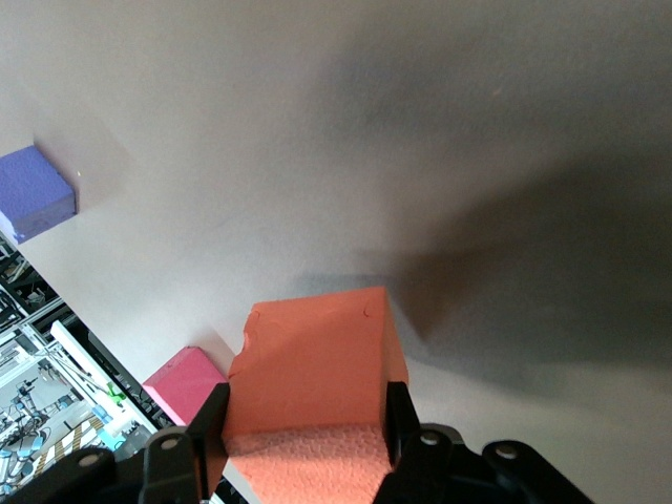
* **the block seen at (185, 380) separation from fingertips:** 32 cm.
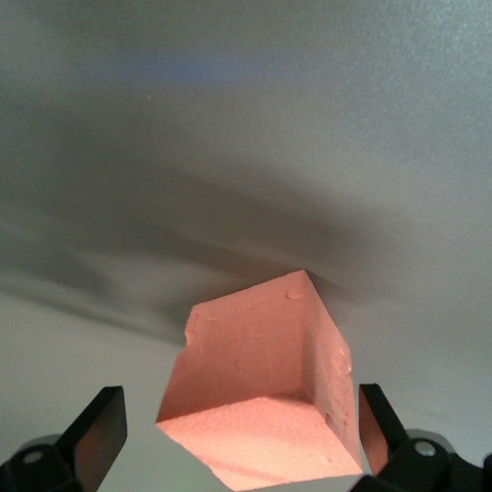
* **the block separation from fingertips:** 4 cm.
